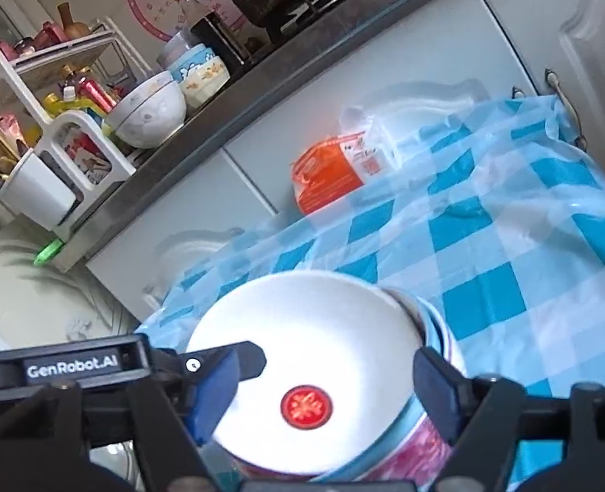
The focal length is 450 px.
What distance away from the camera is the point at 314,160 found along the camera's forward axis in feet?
1.739

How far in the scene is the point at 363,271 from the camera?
0.408 metres

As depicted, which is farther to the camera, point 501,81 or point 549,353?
point 501,81

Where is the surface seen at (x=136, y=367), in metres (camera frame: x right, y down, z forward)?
(-0.064, 0.046, 0.162)

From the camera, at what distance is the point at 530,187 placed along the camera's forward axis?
33.1cm

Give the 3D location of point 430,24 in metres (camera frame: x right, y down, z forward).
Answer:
(0.149, -0.264, 0.483)

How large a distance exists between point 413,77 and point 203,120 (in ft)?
0.901

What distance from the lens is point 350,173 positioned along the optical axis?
1.670 ft

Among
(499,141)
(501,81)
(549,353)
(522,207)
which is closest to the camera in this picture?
(549,353)

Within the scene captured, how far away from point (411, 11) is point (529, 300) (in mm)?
386

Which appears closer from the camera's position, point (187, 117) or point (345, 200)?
point (345, 200)

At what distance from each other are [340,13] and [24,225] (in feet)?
2.337

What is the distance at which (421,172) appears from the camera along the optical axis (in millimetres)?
475

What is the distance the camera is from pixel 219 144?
2.009 feet

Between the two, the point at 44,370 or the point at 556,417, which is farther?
the point at 44,370

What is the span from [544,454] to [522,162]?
27.4cm

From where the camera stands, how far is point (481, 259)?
0.313 meters

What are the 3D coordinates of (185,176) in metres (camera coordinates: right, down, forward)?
(-0.173, -0.102, 0.653)

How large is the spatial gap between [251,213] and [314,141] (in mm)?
149

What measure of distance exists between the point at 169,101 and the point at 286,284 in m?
0.514

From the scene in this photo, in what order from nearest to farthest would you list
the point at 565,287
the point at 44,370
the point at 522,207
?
the point at 44,370
the point at 565,287
the point at 522,207

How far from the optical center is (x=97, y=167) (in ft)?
2.225

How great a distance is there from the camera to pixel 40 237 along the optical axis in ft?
2.653
